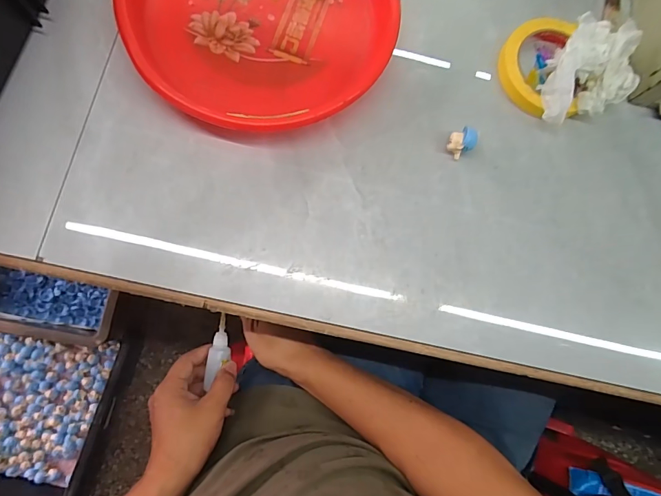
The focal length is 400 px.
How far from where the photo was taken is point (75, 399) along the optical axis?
3.133ft

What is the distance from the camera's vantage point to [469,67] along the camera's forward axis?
0.409 meters

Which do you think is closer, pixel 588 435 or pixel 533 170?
pixel 533 170

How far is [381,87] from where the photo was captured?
0.396 m

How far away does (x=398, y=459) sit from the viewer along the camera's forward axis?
1.265ft

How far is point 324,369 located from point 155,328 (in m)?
0.729

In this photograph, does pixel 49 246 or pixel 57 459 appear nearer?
pixel 49 246

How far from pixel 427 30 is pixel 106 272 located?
39.4 centimetres

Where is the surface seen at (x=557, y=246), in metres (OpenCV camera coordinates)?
(0.223, -0.001, 0.393)

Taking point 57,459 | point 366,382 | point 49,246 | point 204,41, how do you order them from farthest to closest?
1. point 57,459
2. point 366,382
3. point 204,41
4. point 49,246

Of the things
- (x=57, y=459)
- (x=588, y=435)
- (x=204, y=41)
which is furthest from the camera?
(x=588, y=435)

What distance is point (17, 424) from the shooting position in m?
0.921

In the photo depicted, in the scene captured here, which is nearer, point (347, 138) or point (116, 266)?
point (116, 266)

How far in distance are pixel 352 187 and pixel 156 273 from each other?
193 millimetres

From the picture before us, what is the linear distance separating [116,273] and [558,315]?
403 millimetres

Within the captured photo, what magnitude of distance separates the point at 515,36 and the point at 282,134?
10.23 inches

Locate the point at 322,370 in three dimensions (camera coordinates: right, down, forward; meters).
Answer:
(-0.009, 0.133, 0.436)

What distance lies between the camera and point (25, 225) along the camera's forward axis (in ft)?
1.116

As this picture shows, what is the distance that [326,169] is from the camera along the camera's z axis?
38.0 centimetres

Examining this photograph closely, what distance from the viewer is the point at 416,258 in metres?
0.372

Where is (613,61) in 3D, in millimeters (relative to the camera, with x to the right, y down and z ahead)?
(271, -178, 383)

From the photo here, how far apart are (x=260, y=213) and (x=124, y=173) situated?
0.417 ft

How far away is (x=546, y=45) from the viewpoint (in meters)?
0.420
